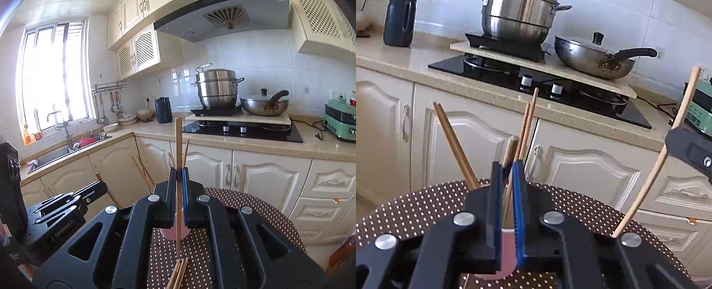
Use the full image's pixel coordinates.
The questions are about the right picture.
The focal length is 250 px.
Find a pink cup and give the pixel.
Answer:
(508, 250)

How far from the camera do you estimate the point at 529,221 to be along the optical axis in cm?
8.5

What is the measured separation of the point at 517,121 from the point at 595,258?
0.663 meters

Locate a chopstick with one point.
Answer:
[510,149]

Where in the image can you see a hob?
[541, 83]

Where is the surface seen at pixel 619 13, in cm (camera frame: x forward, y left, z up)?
(103.0, -42.8, 60.3)

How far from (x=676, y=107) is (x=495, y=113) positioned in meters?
0.852

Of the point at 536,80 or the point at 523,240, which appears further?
the point at 536,80

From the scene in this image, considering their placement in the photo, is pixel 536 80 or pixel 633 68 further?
pixel 633 68

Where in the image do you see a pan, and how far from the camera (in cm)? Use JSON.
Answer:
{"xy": [595, 62], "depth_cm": 76.6}

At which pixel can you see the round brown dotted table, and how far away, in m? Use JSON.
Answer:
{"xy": [404, 224], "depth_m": 0.331}

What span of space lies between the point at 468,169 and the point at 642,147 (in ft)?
1.892

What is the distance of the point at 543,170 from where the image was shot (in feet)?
2.560

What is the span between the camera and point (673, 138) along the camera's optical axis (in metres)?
0.151

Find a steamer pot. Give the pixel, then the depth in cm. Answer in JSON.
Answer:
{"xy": [520, 7], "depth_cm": 75.4}

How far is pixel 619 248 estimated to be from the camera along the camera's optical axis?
0.072 metres

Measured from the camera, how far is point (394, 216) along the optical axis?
335mm

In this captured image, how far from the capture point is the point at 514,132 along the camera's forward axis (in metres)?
0.738

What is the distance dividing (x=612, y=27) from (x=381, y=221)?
46.27 inches

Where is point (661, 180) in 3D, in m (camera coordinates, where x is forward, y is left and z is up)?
(0.743, -0.418, -0.129)

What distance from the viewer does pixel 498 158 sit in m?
0.786

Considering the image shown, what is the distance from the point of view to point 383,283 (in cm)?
5.1
